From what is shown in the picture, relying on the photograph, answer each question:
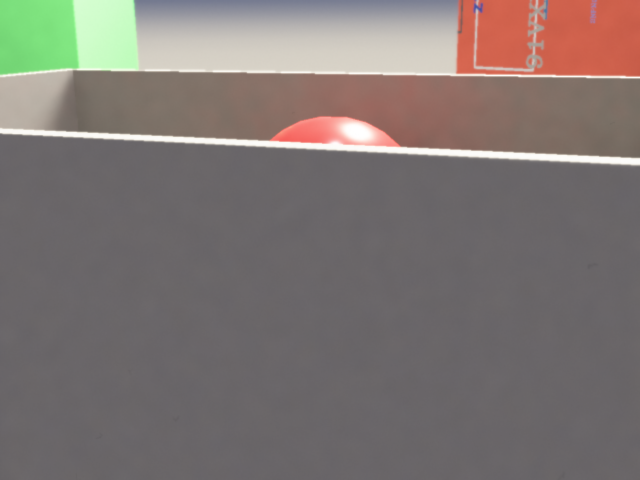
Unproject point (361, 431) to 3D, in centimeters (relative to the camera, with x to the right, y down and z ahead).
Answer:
(0.8, 3.8, 15.6)

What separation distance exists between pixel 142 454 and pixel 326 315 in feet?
0.19

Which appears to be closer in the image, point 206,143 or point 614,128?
point 206,143

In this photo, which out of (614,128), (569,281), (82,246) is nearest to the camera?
(569,281)

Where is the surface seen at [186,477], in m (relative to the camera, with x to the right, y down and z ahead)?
(-0.029, 0.052, 0.175)

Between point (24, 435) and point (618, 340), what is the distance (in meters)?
0.14

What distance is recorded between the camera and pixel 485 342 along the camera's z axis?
0.14 m

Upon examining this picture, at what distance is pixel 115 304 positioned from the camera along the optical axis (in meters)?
0.17

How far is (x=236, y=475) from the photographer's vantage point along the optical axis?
17.0cm

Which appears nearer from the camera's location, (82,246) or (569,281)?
(569,281)

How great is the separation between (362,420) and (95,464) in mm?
69

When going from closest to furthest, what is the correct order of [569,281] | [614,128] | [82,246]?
[569,281]
[82,246]
[614,128]

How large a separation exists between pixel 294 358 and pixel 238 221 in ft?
0.10

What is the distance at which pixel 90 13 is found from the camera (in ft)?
4.66

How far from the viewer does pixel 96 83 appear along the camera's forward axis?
15.14 inches

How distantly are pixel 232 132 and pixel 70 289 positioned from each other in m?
0.20

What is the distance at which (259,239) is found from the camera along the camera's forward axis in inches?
6.03

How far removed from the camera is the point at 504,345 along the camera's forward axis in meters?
0.14

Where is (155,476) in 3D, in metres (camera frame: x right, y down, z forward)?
(-0.037, 0.053, 0.178)

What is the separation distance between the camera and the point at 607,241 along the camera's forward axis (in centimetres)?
13.0

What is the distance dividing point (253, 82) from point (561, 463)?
0.25 meters

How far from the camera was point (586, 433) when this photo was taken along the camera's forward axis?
140mm

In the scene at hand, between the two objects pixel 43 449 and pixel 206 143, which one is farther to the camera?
pixel 43 449
